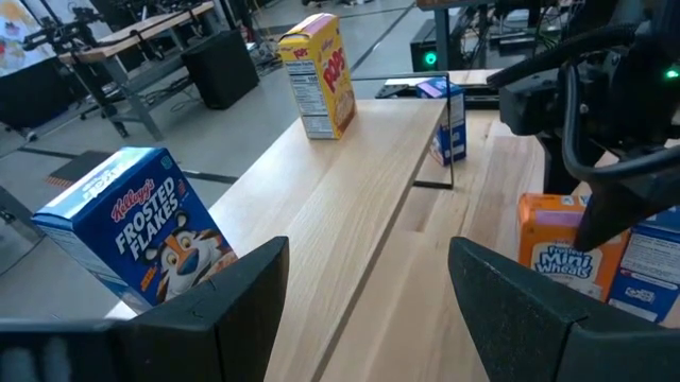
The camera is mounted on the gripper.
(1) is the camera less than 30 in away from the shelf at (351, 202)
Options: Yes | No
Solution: Yes
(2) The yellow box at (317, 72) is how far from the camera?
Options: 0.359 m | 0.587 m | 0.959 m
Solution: 0.359 m
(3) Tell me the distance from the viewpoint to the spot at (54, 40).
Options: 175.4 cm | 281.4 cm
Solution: 281.4 cm
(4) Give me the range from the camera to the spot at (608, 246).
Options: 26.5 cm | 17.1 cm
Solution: 26.5 cm
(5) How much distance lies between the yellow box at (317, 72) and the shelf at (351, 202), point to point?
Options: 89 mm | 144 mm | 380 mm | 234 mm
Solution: 144 mm
